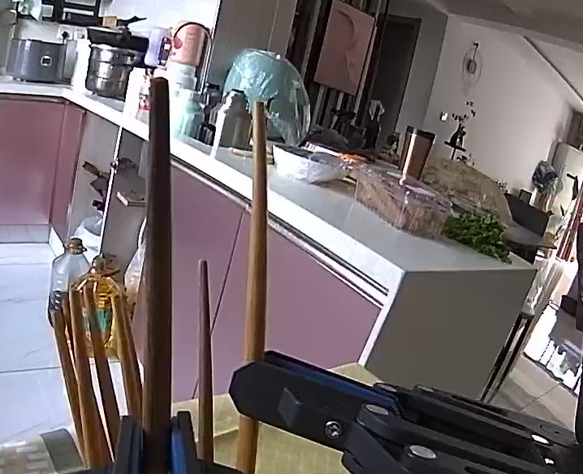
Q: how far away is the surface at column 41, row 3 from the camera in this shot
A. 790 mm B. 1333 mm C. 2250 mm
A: C.
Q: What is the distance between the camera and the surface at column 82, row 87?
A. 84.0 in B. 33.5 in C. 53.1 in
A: A.
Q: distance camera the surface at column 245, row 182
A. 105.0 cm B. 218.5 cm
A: A.
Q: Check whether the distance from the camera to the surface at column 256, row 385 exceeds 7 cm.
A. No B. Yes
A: B.
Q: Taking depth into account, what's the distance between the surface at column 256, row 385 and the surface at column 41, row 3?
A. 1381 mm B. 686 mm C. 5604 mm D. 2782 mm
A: D.
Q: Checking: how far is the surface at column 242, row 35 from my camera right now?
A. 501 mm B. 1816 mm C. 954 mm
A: B.
